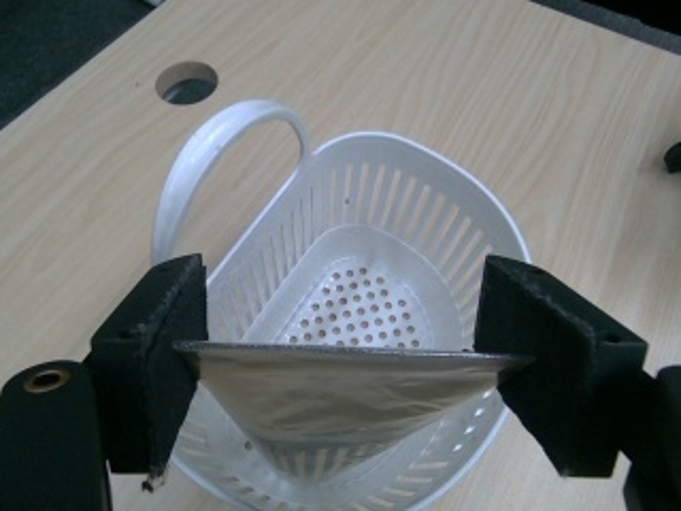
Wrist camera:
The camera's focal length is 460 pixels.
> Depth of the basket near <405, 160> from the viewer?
216 mm
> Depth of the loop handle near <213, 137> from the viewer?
132 mm
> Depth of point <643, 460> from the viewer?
69 mm
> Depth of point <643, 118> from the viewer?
369 mm
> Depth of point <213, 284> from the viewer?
174 mm
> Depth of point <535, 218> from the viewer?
319 mm
